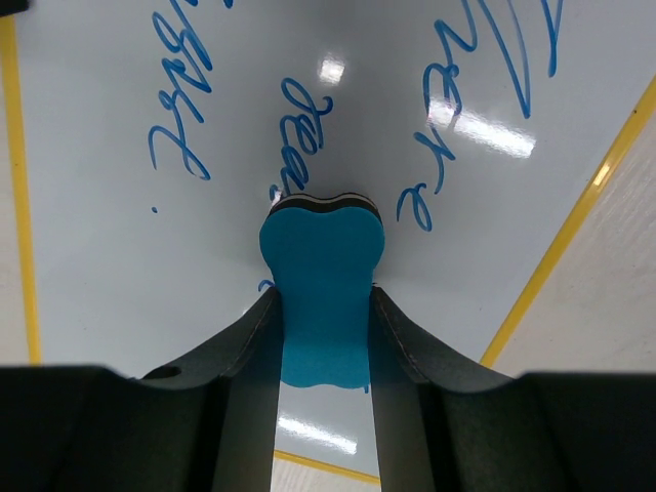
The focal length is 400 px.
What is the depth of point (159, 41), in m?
0.131
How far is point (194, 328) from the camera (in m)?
0.184
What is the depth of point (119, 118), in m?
0.143
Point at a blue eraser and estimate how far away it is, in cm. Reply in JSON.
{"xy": [322, 246], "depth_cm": 12.1}
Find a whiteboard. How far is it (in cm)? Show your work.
Position in the image: (156, 179)
Opposite edges: (30, 188), (583, 188)
Size in pixels = 583 - 30 = 553 px
Physical size ~ 21.1 cm
Distance = focal length * physical size / size in pixels = 400 * 21.1 / 553 = 15.3 cm
